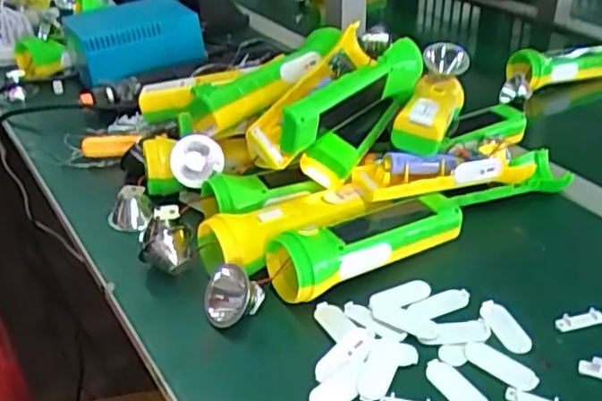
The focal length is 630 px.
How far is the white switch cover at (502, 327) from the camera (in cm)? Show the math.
Edges: (483, 301), (526, 353)
True size ≈ 4.7 cm
Size in the image = √((526 − 483)² + (353 − 301)²) = 67 px
Depth = focal length × true size ÷ size in the image = 630 × 4.7 ÷ 67 = 44.2 cm
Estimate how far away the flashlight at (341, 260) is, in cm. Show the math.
Edges: (268, 274), (463, 222)
True size ≈ 15.6 cm
Size in the image = √((463 − 268)² + (274 − 222)²) = 202 px
Depth = focal length × true size ÷ size in the image = 630 × 15.6 ÷ 202 = 48.7 cm
